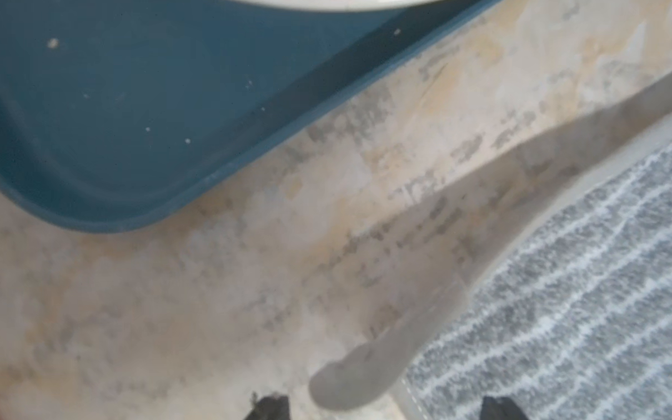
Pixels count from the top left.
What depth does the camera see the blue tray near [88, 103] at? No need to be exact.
11 cm
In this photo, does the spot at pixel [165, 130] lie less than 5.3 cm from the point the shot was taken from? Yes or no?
No
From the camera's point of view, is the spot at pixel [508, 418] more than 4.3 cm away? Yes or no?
Yes
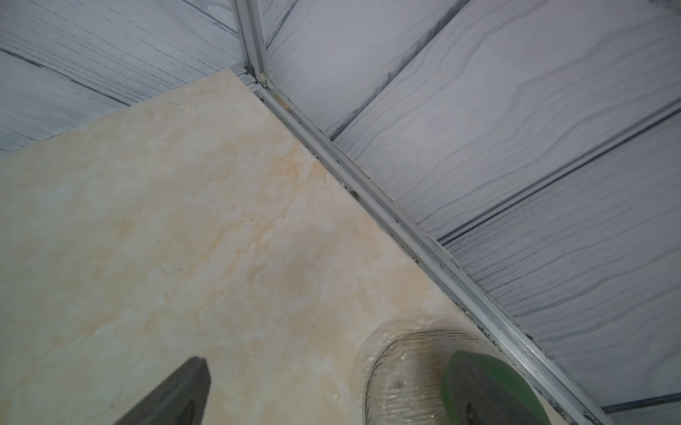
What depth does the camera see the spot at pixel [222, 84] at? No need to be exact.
38 cm
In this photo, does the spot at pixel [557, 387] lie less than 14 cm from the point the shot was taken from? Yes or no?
No
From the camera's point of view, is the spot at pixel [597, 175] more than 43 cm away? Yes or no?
No
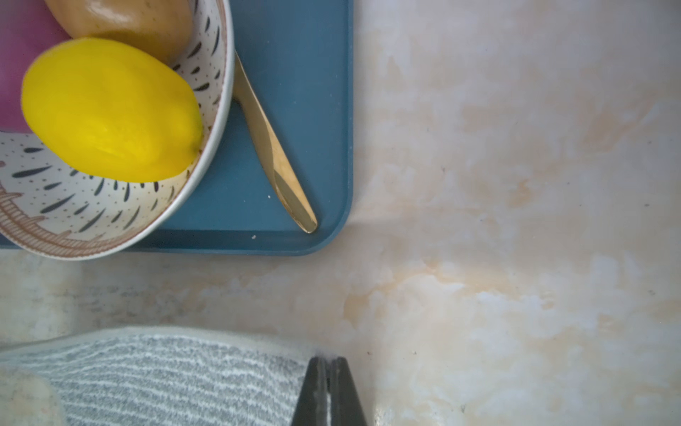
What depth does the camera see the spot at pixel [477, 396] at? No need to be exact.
14 cm
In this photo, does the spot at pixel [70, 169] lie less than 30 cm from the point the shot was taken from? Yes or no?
Yes
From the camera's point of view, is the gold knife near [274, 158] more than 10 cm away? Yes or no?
Yes
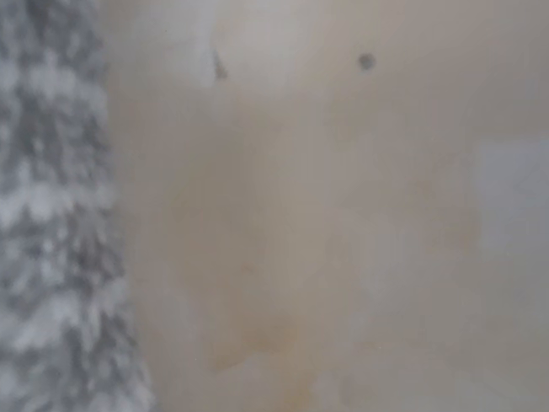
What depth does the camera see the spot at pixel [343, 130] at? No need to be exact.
9 cm
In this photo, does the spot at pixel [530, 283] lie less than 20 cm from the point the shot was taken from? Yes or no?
Yes
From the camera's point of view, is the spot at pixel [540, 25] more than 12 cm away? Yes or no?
No
